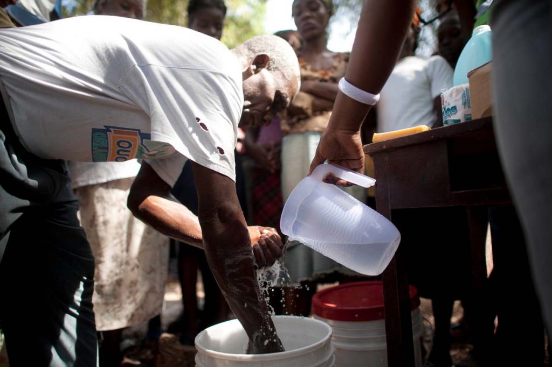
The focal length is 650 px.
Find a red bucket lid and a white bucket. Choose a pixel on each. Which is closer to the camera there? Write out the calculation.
Red bucket lid: at (354, 301), depth: about 178.6 cm
White bucket: at (290, 333), depth: about 160.9 cm
Depths: 160.9 < 178.6
Closer to the camera: white bucket
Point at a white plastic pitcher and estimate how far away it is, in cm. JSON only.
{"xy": [339, 221], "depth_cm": 133.7}
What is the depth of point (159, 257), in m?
2.232
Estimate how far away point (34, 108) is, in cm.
133.4
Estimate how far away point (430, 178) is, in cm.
129.5
